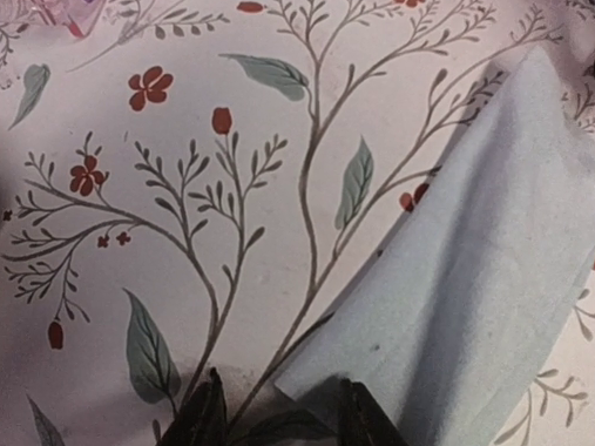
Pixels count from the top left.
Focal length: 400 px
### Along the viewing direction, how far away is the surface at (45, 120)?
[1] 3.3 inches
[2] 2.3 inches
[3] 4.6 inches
[3] 4.6 inches

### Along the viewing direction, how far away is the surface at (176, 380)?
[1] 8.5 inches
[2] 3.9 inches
[2] 3.9 inches

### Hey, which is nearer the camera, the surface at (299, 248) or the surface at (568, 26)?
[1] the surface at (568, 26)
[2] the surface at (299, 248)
[2] the surface at (299, 248)

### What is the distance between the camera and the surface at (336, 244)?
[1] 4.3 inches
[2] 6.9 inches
[1] 4.3 inches

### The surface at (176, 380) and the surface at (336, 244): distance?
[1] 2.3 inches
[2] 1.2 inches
[1] 2.3 inches

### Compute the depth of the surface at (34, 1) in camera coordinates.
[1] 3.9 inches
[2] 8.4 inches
[1] 3.9 inches

